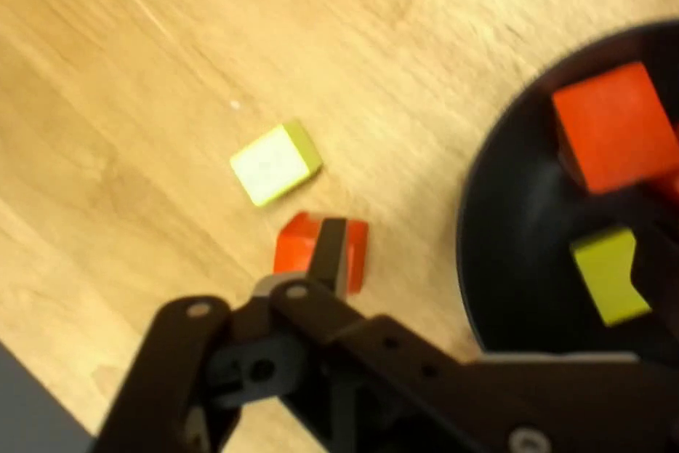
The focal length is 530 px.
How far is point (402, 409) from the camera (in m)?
0.081
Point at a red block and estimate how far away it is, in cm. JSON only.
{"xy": [296, 246], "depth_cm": 26.1}
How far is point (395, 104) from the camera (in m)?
0.282
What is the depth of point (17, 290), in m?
0.330
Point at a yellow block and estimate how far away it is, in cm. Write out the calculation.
Position in the image: (278, 163)
Opposite edges: (241, 184), (312, 140)
Size in pixels = √((312 - 241)² + (184 - 140)²) = 84 px
Actual size ≈ 4.4 cm
Depth = focal length × actual size / size in pixels = 530 × 4.4 / 84 = 27.8 cm
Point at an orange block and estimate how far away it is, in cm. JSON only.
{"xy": [617, 122], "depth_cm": 22.5}
